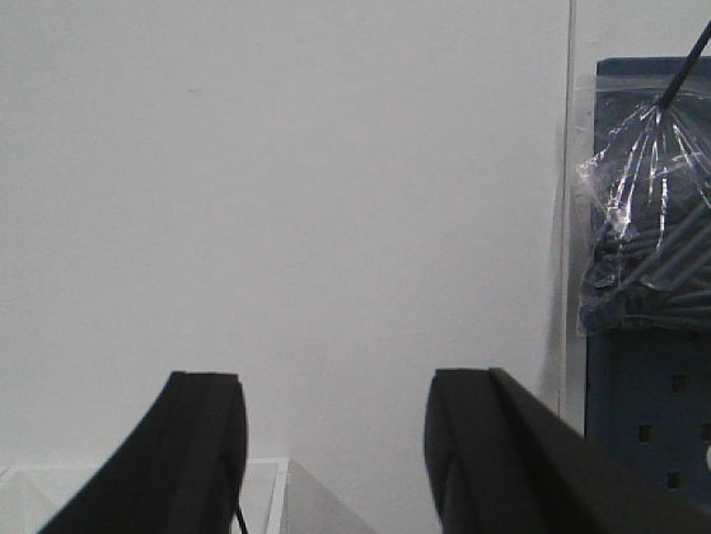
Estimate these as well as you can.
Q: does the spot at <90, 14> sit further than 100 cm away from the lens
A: No.
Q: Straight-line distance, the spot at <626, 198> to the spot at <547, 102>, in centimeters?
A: 13.5
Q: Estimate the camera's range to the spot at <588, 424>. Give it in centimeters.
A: 72.5
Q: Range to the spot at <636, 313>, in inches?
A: 24.5
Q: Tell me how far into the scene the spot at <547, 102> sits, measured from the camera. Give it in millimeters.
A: 686
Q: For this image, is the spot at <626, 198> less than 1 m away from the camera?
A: Yes.
